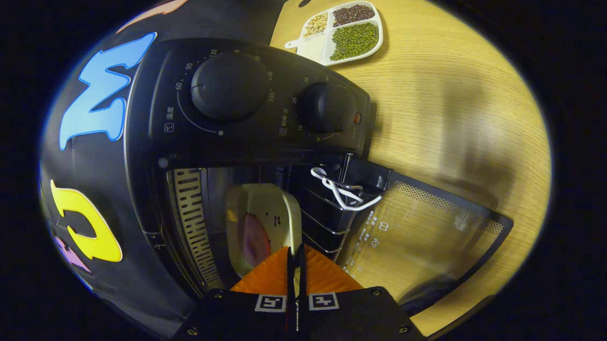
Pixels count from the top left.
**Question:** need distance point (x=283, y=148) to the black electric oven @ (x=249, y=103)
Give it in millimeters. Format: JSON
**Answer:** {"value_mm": 39}

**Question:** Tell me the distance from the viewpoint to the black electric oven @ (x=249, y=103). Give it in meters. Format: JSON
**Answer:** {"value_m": 0.064}

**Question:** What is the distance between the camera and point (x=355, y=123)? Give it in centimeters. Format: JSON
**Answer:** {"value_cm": 12.8}

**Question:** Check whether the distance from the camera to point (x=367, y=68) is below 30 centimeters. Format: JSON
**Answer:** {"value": true}

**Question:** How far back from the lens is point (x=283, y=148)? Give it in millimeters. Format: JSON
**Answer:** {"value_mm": 98}

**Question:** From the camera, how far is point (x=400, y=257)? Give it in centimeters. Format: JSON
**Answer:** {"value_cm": 12.9}

